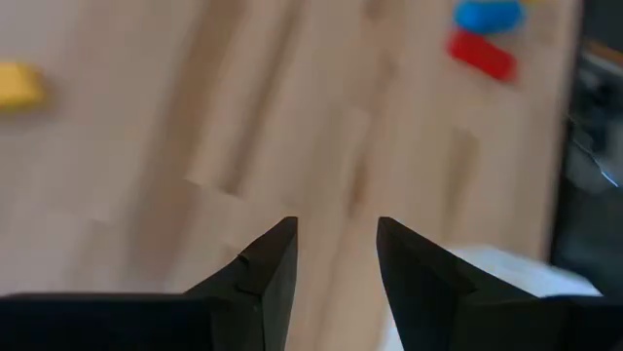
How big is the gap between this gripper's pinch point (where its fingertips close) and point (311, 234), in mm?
177

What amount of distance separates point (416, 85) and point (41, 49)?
325 millimetres

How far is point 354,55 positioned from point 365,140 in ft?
0.280

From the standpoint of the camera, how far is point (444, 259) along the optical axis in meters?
0.075

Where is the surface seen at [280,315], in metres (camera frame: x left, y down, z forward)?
(0.008, 0.032, 0.073)

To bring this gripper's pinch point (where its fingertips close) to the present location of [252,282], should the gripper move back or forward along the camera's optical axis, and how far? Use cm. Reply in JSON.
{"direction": "back", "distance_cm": 4.7}

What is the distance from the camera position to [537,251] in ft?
1.120

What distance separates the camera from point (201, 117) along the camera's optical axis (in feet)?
0.879

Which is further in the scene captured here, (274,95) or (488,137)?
(488,137)

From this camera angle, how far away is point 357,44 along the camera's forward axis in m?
0.310

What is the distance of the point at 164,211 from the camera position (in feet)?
0.837

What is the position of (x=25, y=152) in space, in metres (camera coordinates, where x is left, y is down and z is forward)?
(0.216, -0.019, 0.234)

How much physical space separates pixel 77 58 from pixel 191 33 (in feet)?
0.294

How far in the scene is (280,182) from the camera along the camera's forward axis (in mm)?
281

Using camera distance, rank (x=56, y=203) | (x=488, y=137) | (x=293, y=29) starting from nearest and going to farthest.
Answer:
(x=56, y=203), (x=293, y=29), (x=488, y=137)

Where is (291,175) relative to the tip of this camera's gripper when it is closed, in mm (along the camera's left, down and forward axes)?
(30, -22, 174)

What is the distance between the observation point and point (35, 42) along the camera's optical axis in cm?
24.0

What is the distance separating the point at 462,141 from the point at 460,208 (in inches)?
2.73

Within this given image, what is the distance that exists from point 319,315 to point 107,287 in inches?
6.82

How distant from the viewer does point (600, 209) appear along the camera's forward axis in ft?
1.198

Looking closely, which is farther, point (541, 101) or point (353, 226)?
point (541, 101)

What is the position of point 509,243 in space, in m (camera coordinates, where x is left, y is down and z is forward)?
(-0.209, 0.069, 0.333)

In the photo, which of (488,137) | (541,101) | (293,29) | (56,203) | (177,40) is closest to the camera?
(56,203)

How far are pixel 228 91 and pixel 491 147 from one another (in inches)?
10.88

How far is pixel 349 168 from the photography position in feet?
0.974

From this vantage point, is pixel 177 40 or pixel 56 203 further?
pixel 177 40

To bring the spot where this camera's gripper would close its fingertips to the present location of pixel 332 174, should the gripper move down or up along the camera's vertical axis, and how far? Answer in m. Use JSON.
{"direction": "up", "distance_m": 0.023}
